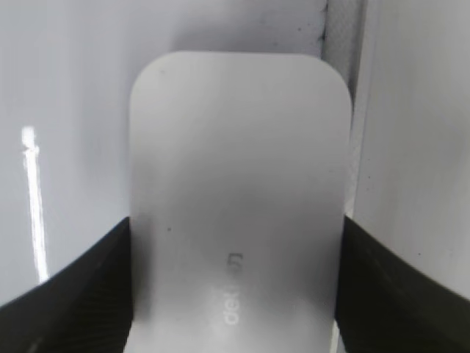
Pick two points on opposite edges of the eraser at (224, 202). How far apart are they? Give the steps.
Actual size ≈ 5.9 cm
Edges: (130, 201), (343, 205)
Size in pixels = √((343 − 130)² + (205 − 201)²) = 213 px
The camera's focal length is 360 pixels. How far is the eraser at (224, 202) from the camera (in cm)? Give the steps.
Depth = focal length × actual size ÷ size in pixels = 360 × 5.9 ÷ 213 = 10.0 cm
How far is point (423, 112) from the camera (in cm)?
14.3
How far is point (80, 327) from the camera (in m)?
0.07
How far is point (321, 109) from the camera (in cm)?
9.7
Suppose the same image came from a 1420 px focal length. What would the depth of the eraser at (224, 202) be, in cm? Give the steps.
Depth = focal length × actual size ÷ size in pixels = 1420 × 5.9 ÷ 213 = 39.3 cm
